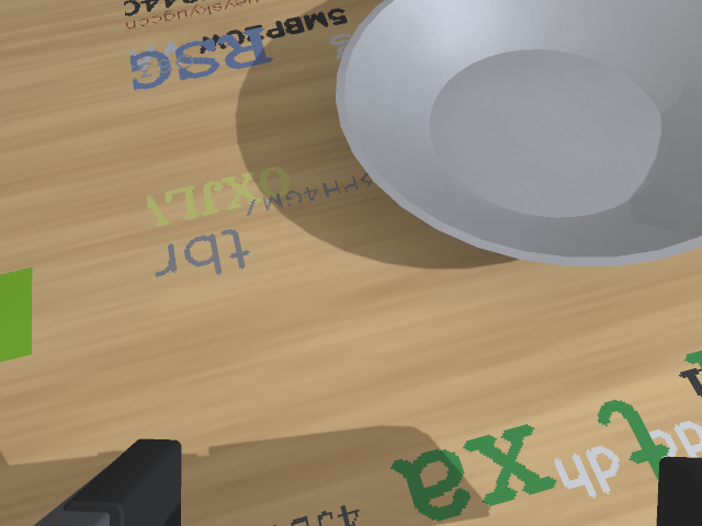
Depth reading at the plate @ (534, 123)?
=> roughly 24.3 cm
What's the depth of point (295, 112) in this frame?
=> roughly 25.9 cm
How far does point (519, 213) lie from the point of view of this shot?
=> roughly 22.1 cm
